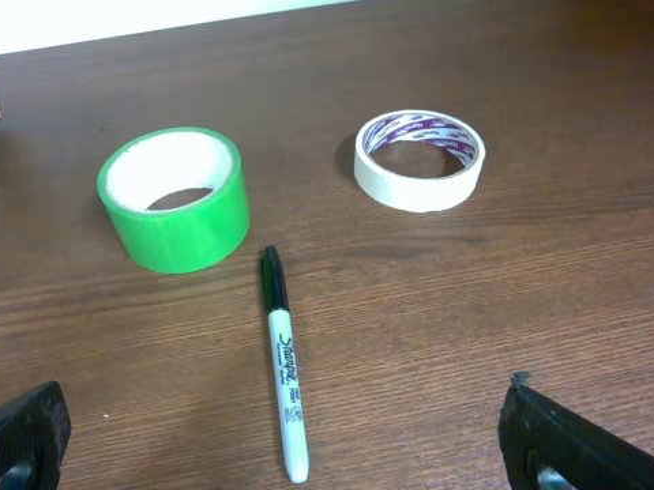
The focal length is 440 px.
Input: The camera is staying still. Which way should the green tape roll near (180, 225) move so it's centred from side to side in the photo?
Output: Right.
Input: Direction in the image for moving the white tape roll near (418, 184) to the marker near (282, 354)? Answer up or down.
Output: Down.
Input: Which way does the marker near (282, 354) have to go in the picture to reach the green tape roll near (180, 225)? Up or down?
Output: Up.
Input: In comparison with the marker near (282, 354), is the white tape roll near (418, 184) positioned left or right in the photo?
Output: Right.
